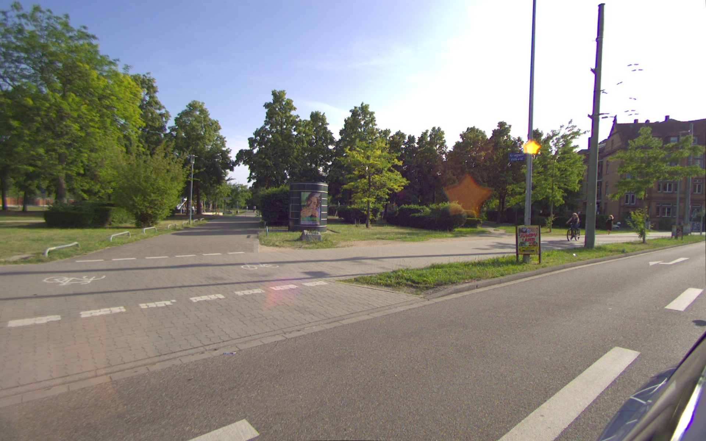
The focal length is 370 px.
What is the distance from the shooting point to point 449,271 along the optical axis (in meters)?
8.99

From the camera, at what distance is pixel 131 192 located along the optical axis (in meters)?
20.3

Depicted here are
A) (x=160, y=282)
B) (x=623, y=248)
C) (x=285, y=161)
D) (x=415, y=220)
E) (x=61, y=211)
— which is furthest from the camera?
(x=285, y=161)

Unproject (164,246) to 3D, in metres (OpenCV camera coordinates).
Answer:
(-5.87, 0.92, 11.63)

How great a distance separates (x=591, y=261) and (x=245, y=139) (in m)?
35.1

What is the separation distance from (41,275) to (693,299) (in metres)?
12.0

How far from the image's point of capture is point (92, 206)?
67.3 ft

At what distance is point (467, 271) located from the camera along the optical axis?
901cm

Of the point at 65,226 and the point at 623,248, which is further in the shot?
the point at 65,226

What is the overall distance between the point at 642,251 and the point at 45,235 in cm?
2593

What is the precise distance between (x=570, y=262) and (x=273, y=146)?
1308 inches

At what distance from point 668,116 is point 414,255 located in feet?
244

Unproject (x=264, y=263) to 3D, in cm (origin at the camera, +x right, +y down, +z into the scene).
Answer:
(-205, 112, 893)

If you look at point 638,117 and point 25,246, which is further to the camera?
point 638,117

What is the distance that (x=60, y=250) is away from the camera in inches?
355

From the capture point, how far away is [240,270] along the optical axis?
7.97 meters

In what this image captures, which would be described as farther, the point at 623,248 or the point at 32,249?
the point at 623,248

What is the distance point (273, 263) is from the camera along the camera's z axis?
9022mm

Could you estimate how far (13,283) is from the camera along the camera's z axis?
6013 mm

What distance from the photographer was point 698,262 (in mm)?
12895

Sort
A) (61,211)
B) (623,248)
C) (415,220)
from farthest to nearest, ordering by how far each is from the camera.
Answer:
1. (415,220)
2. (61,211)
3. (623,248)

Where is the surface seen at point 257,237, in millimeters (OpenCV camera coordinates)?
(-3822, 867, 15440)

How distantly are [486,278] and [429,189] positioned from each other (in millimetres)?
37859
